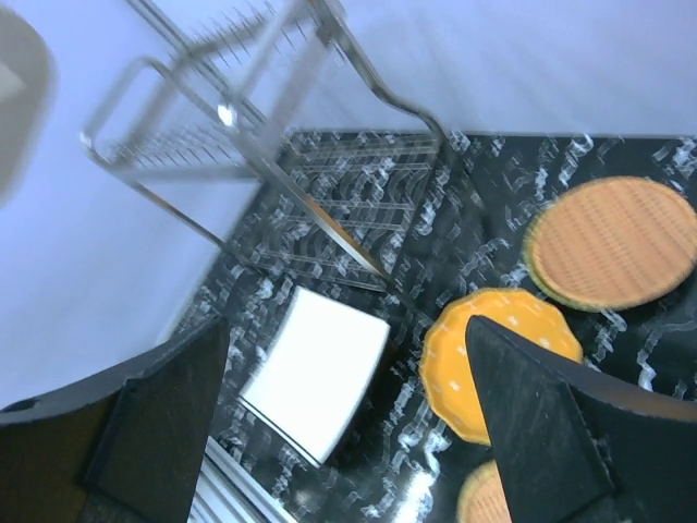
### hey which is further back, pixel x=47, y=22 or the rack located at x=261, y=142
Pixel x=47, y=22.

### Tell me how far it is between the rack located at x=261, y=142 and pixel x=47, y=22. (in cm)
69.2 cm.

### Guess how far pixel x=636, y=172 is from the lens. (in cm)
57.8 cm.

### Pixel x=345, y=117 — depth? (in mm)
940 mm.

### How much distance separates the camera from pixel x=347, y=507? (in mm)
585 mm.

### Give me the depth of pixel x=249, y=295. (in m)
0.910 m.

